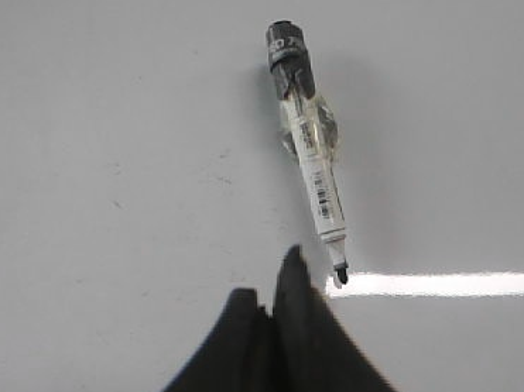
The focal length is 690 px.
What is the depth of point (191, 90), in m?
0.375
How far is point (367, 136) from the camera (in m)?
0.370
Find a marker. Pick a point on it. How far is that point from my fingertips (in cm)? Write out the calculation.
Where the fingertips would meet: at (275, 378), depth ≈ 11.6 cm
Marker: at (310, 126), depth ≈ 34.4 cm
Ahead = object depth - fingertip depth = 34.4 - 11.6 = 22.8 cm
Right of the fingertips ≈ 1.6 cm
Down from the fingertips ≈ -6.0 cm
Distance = sqrt(ahead^2 + right^2 + down^2) = sqrt(22.8^2 + 1.6^2 + (-6.0)^2) = 23.6 cm
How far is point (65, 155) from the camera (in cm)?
36.7
